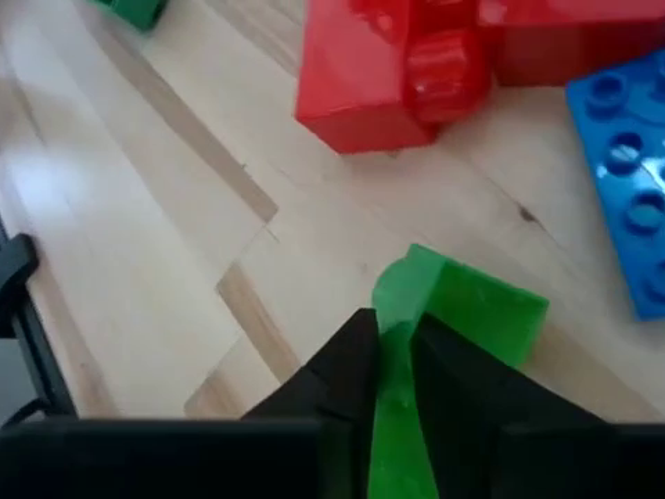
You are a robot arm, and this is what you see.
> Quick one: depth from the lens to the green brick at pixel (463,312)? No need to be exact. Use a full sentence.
The camera sees the green brick at pixel (463,312) at a depth of 10 centimeters.
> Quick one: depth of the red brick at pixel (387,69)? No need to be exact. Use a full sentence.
The camera sees the red brick at pixel (387,69) at a depth of 13 centimeters.
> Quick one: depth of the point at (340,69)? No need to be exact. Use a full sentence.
The camera sees the point at (340,69) at a depth of 14 centimeters.
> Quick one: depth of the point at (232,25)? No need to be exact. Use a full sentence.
The camera sees the point at (232,25) at a depth of 22 centimeters.
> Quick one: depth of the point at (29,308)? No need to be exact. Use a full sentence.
The camera sees the point at (29,308) at a depth of 26 centimeters.
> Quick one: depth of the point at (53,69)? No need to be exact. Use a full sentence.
The camera sees the point at (53,69) at a depth of 30 centimeters.
